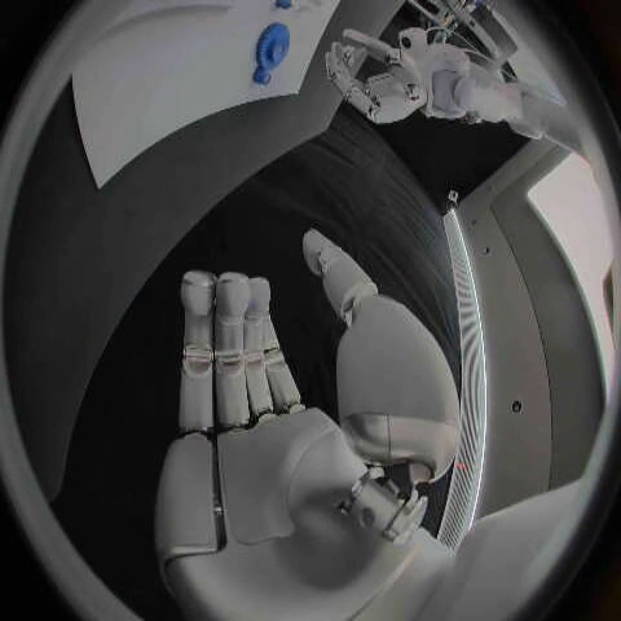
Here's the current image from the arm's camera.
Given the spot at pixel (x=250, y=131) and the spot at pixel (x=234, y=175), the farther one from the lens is the spot at pixel (x=234, y=175).
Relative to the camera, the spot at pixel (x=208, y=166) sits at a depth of 9 inches.
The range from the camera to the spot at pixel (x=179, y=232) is 10 inches.
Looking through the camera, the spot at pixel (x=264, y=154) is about 14 inches away.
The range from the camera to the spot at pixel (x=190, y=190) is 9 inches.
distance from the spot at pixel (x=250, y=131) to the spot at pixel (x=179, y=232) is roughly 8 inches
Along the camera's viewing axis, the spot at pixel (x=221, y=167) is 10 inches out.
